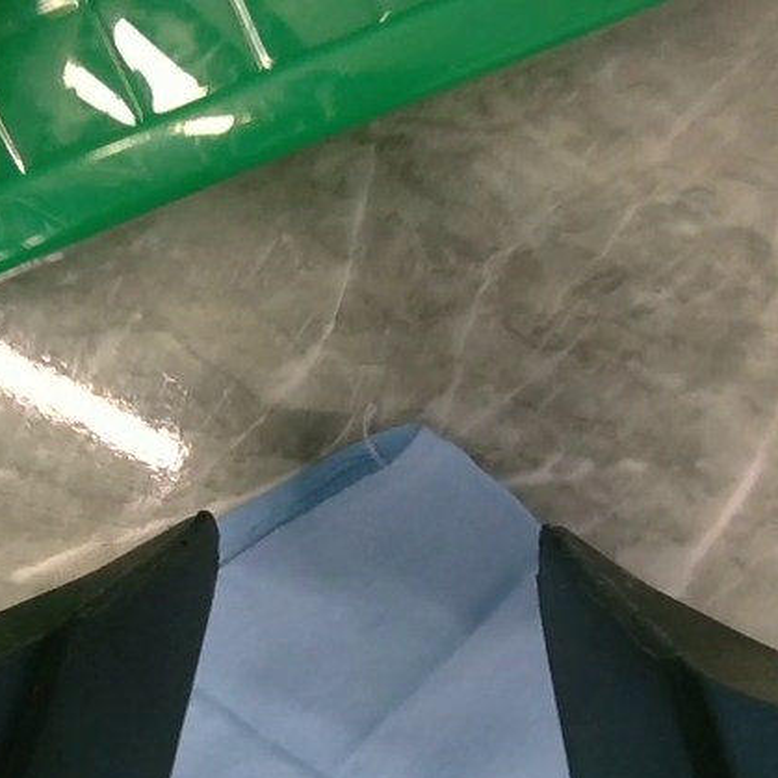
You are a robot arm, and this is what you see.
Prompt: Work out how far the gripper fingertips are from the cloth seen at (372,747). Report lengths in cm. Number only.
Response: 9.7

